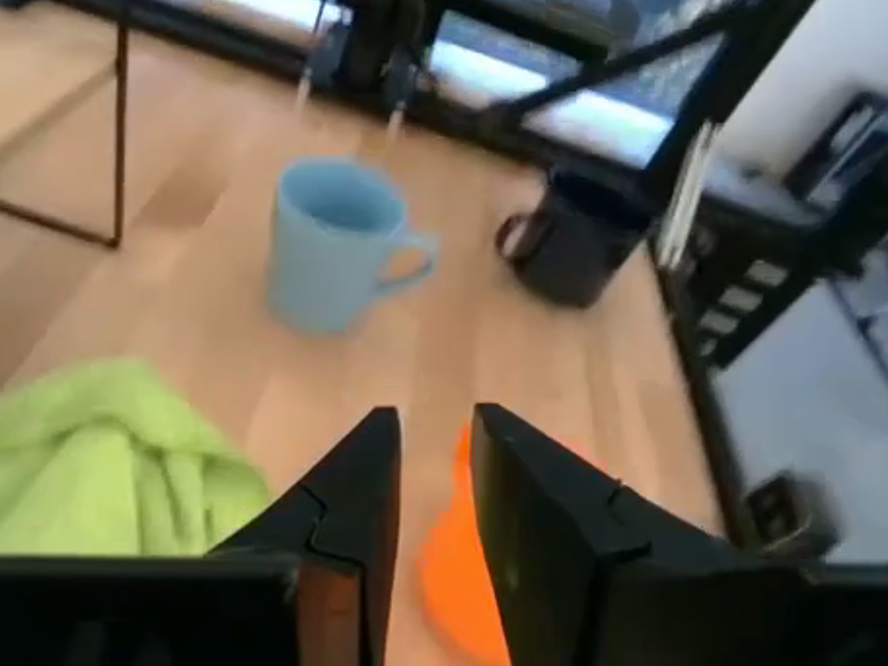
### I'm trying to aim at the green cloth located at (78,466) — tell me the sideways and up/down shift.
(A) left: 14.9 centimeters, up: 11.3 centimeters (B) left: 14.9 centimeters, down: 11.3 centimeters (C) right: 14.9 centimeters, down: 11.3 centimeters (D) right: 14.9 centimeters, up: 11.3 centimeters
B

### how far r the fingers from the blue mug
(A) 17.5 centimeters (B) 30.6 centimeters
B

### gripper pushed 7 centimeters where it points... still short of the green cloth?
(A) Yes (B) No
A

